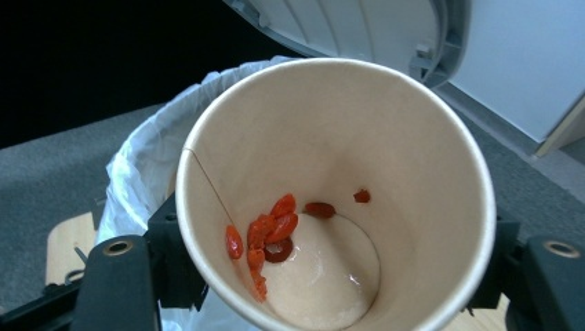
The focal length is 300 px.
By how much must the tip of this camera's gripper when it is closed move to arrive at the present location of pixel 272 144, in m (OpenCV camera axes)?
(-0.016, -0.014, 0.000)

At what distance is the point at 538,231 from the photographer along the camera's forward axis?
1103mm

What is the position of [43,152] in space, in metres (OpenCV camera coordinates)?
(-1.189, -0.062, 1.424)

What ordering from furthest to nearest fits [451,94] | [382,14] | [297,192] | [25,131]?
1. [451,94]
2. [25,131]
3. [382,14]
4. [297,192]

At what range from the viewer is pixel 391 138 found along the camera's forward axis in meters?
0.10

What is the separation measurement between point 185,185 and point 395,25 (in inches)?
6.55

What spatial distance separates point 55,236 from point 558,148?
6.028ft

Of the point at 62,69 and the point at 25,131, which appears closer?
the point at 62,69

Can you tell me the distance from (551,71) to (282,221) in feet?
4.96

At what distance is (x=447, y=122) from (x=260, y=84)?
53mm

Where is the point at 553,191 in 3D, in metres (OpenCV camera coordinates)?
(1.078, 0.106, 1.223)

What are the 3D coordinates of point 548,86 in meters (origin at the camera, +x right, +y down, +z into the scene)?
(1.040, -0.321, 1.206)

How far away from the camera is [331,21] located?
21.8cm

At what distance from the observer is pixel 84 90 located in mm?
1345

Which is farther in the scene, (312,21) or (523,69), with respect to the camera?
(523,69)

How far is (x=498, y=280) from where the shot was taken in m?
0.07

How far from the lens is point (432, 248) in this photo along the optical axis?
8.4cm

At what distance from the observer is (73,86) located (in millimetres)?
1313

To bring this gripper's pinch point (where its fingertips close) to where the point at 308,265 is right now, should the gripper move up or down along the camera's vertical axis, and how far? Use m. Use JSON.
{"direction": "down", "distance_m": 0.040}

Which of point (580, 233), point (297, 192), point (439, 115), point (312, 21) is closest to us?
point (439, 115)

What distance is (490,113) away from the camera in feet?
4.81

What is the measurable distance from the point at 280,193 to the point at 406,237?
61 mm

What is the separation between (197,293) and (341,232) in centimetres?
9.4

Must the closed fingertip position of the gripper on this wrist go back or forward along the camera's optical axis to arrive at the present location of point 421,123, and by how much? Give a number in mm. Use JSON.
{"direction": "back", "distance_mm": 25}

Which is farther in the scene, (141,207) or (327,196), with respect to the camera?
(141,207)

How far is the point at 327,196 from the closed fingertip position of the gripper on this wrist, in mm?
48

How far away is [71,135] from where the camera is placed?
1.50 m
